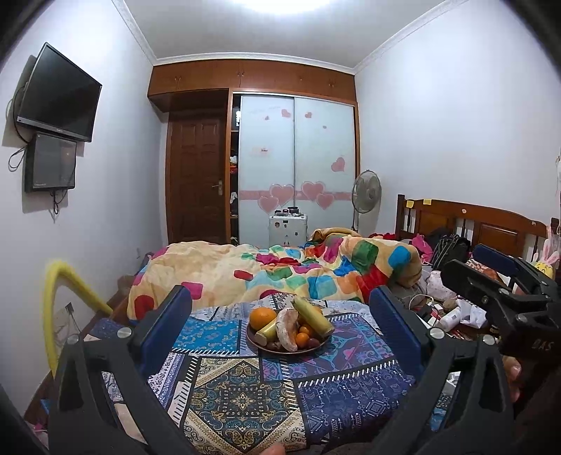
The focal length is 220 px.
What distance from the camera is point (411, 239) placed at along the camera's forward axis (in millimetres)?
1598

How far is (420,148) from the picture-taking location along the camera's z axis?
1.437 metres

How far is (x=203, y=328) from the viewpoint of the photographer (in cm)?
46.8

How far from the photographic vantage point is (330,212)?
247.0 cm

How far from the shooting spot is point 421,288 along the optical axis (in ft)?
2.800

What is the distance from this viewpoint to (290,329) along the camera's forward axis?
1.343 feet

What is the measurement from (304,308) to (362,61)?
2.847 meters

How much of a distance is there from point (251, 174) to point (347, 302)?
184.8 cm

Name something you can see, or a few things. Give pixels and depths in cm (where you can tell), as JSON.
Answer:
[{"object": "yellow-green banana", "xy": [313, 316], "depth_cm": 43.2}, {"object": "colourful patchwork blanket", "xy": [281, 270], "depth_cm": 99.4}, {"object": "brown plate", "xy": [251, 338], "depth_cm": 42.3}, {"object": "yellow foam tube", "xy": [57, 269]}, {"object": "patterned tablecloth", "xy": [228, 403], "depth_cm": 25.3}]

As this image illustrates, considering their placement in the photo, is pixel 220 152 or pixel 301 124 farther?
pixel 220 152

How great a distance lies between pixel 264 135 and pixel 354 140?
1.107 m

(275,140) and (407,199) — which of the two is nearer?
(407,199)

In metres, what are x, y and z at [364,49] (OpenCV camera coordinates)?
(0.942, -2.009, 1.697)

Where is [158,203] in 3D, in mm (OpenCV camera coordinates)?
(-1691, -302, 2622)

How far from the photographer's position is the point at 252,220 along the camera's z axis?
92.27 inches

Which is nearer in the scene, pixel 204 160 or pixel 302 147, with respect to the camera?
pixel 302 147

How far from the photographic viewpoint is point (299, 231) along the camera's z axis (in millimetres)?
2039

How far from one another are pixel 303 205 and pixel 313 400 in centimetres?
221.9
